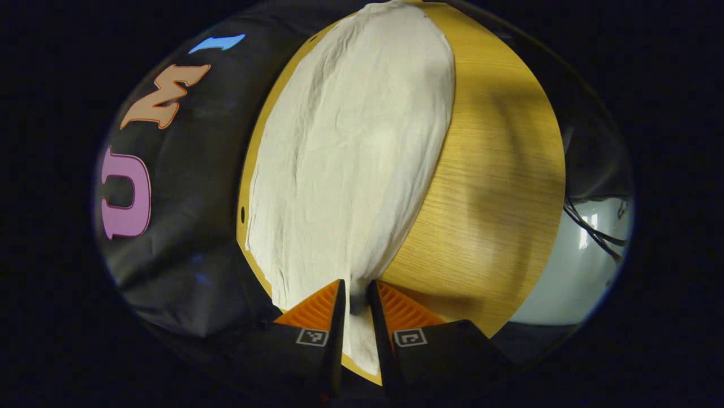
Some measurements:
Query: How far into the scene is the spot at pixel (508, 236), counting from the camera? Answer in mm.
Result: 81 mm.
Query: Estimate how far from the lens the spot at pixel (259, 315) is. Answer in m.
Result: 0.444 m.
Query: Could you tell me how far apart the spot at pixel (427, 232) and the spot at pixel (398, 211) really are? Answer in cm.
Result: 2.7 cm.
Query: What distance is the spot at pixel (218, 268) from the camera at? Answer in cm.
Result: 42.8 cm.
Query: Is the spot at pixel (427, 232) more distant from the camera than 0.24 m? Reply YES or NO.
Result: NO.
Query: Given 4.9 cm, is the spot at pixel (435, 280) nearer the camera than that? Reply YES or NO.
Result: NO.
